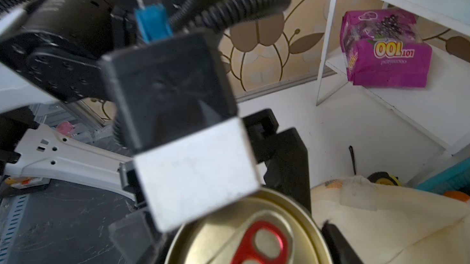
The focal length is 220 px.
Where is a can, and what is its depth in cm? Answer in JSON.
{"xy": [249, 260], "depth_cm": 8.3}
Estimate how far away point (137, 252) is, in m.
0.109
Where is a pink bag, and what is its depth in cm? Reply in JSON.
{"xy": [388, 55], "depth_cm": 39.7}
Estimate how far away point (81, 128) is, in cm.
71.0
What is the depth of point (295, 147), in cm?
13.3
